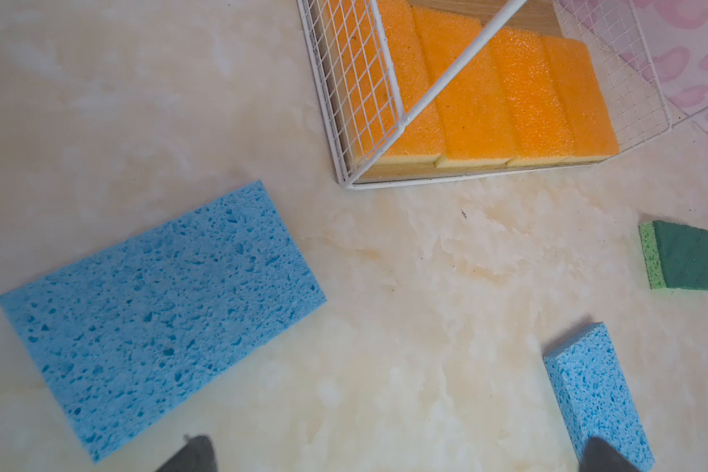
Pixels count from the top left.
- If I tell a helper to swap the orange sponge seen at x=542, y=133 with the blue sponge seen at x=138, y=322, in which direction would they carry the orange sponge seen at x=542, y=133 across the image, left or right?
A: right
B: left
- B
- If you numbered the orange sponge seen at x=542, y=133 and the blue sponge seen at x=138, y=322 from right to left, which would get number 1: the blue sponge seen at x=138, y=322 or the orange sponge seen at x=542, y=133?
A: the blue sponge
B: the orange sponge
- B
- Comparing closeness to the camera, which of these claims is a mistake: the orange sponge seen at x=542, y=133 is nearer or the blue sponge seen at x=138, y=322 is nearer?
A: the orange sponge is nearer
B: the blue sponge is nearer
- A
